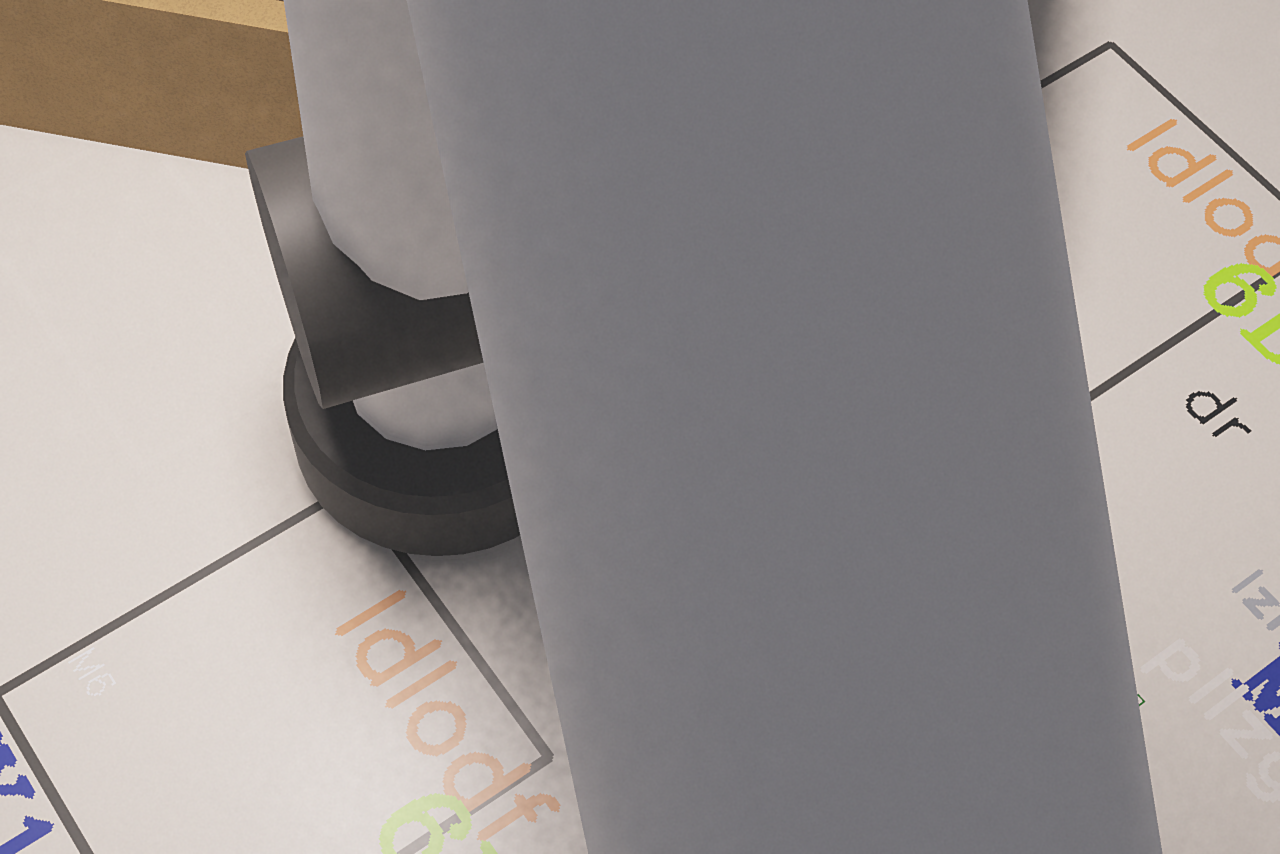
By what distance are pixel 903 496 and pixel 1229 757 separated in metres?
0.428

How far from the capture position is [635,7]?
14.4cm

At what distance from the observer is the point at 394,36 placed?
35.3 cm

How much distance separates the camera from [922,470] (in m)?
0.150

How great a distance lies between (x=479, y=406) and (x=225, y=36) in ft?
0.508

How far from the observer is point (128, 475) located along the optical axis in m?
0.575

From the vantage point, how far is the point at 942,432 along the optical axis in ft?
0.493

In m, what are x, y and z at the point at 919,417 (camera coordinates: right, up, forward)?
(0.023, 0.001, 0.150)

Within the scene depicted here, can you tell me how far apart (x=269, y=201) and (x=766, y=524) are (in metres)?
0.335

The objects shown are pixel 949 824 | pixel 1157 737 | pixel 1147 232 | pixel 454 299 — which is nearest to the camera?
pixel 949 824

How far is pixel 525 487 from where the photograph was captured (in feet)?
0.548

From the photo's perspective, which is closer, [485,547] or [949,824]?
[949,824]

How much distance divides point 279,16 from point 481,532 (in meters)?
0.177

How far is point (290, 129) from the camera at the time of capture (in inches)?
24.21

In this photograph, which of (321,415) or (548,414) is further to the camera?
(321,415)

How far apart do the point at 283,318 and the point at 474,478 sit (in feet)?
0.364

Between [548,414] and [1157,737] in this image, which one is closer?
[548,414]

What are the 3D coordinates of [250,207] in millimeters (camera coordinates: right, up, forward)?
(-135, 76, 630)

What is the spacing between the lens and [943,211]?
14.9 cm

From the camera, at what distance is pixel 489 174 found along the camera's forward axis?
156 millimetres

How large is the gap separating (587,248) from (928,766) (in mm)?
52

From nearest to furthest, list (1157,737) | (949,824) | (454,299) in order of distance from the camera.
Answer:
(949,824), (454,299), (1157,737)

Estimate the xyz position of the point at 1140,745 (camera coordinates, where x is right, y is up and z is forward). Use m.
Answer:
(0.048, -0.030, 0.173)
